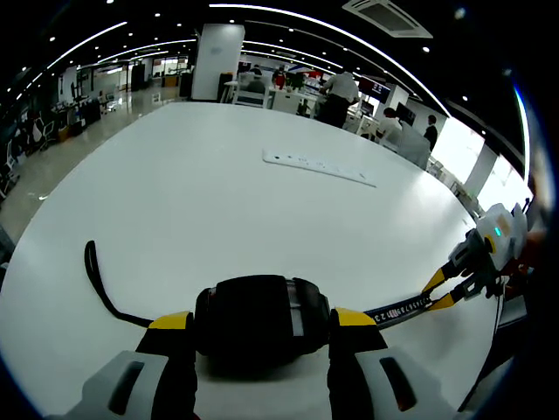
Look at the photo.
Straight-line distance, pixel (309, 183) to the black tape measure case seen at (262, 307): 11.6 inches.
The depth of the black tape measure case seen at (262, 307) is 3.1 inches.
The camera sees pixel (168, 246) at a depth of 7.3 inches.
The depth of pixel (394, 101) is 137.0 inches.
From the viewpoint of this photo, pixel (309, 244) is 9.1 inches away.
Pixel (293, 67) is more remote from the camera than pixel (309, 183) by 152.2 inches.
The camera sees pixel (281, 92) at a depth of 98.5 inches.
